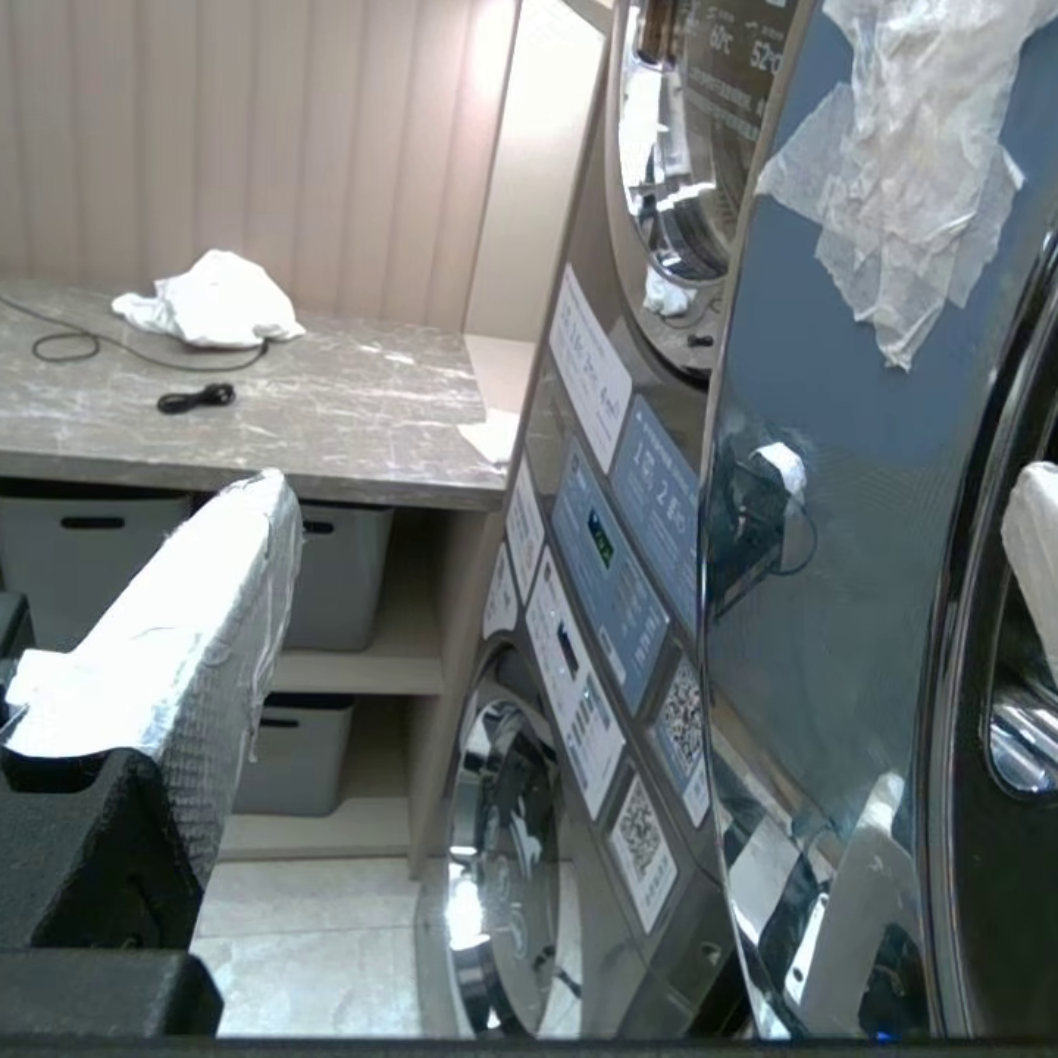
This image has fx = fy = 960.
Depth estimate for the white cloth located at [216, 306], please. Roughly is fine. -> About 146 centimeters.
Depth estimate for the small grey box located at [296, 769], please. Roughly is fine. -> About 169 centimeters.
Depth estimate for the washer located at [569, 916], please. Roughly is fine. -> About 91 centimeters.
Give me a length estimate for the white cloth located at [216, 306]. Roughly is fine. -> About 26 centimeters.
